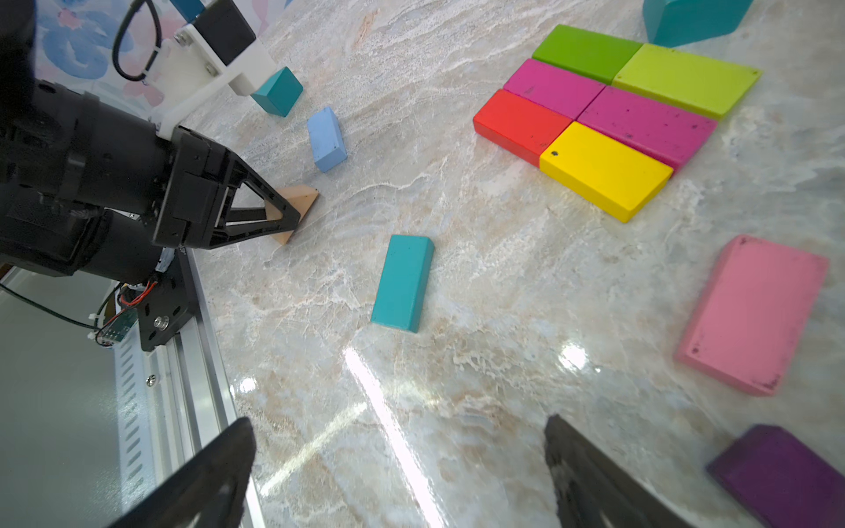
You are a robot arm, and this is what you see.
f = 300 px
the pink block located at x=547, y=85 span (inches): 2.3
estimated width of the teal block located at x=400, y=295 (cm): 3.2
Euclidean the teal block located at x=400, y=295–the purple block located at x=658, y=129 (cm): 17.4
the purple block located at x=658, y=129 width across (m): 0.030
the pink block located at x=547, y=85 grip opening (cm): 2.9
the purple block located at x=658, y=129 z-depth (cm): 16.7
